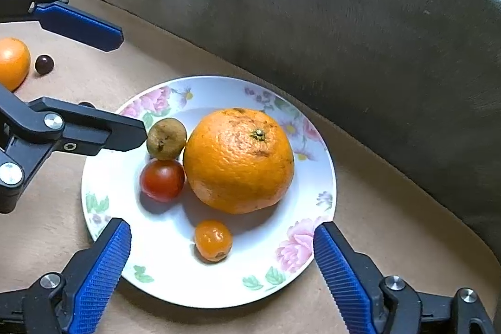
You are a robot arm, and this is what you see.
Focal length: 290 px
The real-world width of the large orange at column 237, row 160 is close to 6.8 cm.
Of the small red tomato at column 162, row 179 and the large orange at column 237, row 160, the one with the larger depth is the small red tomato.
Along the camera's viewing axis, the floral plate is 17.6 cm out.
